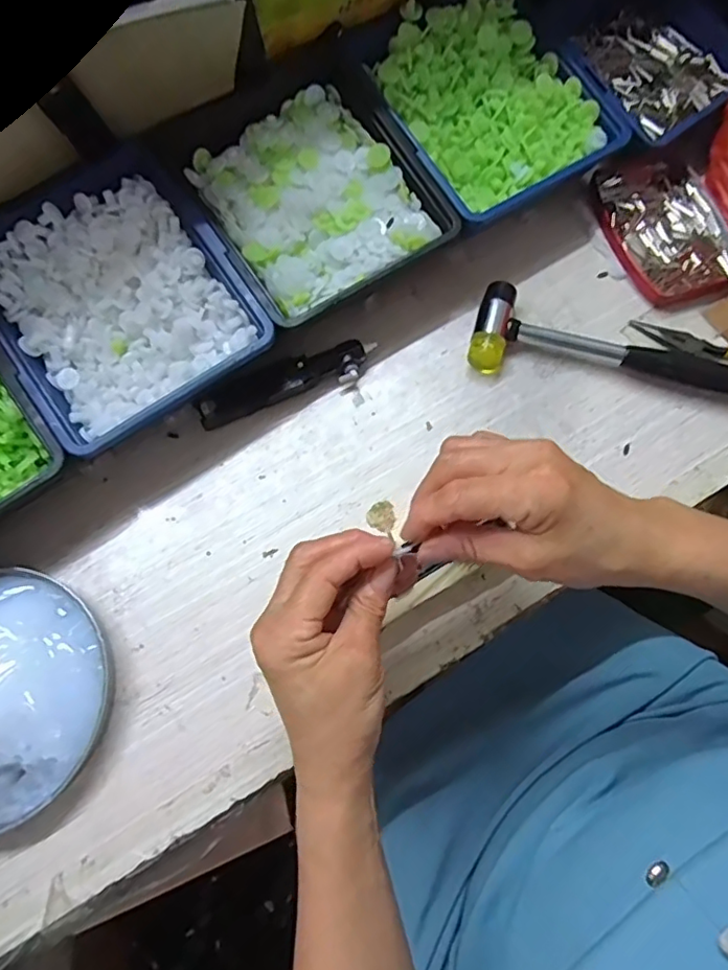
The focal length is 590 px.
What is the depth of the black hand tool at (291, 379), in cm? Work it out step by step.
Edges: (198, 411), (367, 354)
True size across the view: about 12.2 cm
Apparent size = sqrt((367 - 198)^2 + (411 - 354)^2) = 178 px
Distance = focal length * true size / apparent size = 590 * 12.2 / 178 = 40.4 cm
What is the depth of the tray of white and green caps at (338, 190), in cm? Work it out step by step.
Edges: (228, 249), (404, 148)
True size across the view: about 13.8 cm
Apparent size = sqrt((404 - 228)^2 + (249 - 148)^2) = 203 px
Distance = focal length * true size / apparent size = 590 * 13.8 / 203 = 40.1 cm
